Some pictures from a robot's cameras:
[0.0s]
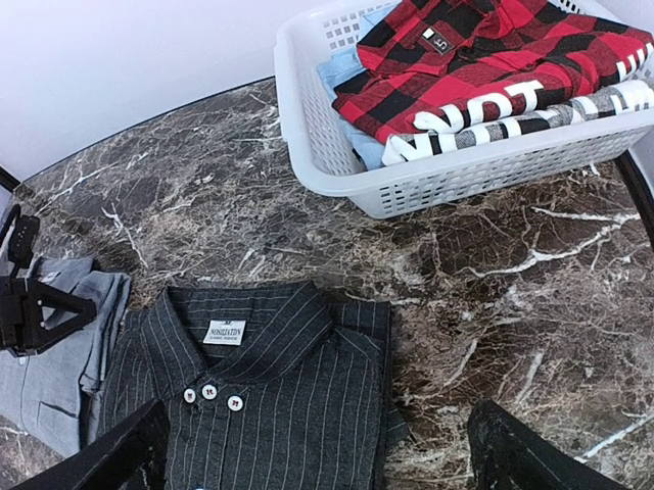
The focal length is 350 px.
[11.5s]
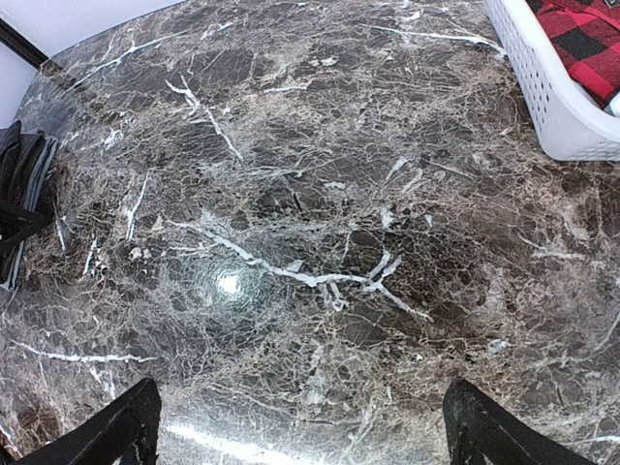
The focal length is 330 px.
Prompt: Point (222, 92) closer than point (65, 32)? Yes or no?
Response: yes

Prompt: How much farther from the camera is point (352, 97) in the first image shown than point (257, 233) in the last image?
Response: 0.066 metres

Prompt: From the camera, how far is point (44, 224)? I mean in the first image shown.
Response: 0.495 metres

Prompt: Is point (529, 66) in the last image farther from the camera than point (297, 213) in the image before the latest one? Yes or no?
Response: no

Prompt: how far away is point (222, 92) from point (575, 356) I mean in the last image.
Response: 0.385 metres

